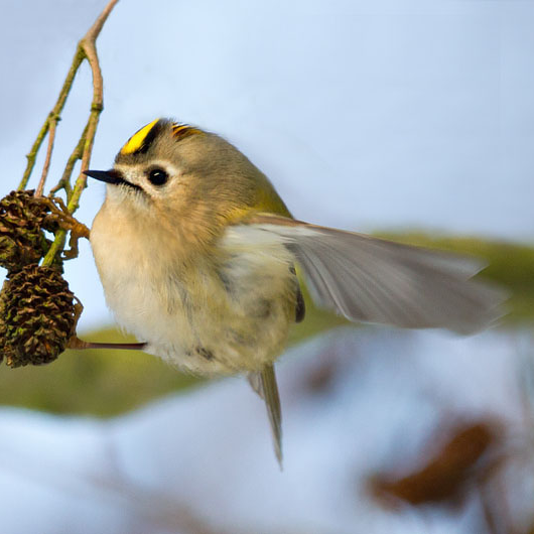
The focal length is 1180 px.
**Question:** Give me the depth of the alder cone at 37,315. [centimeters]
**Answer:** 22 centimeters.

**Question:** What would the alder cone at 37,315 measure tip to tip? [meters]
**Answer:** 0.02 meters.

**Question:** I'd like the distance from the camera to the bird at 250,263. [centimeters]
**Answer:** 25 centimeters.

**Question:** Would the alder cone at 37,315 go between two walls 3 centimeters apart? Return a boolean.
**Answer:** True

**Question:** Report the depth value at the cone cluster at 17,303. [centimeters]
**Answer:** 22 centimeters.

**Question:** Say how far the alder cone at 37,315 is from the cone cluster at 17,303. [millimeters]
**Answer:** 4 millimeters.

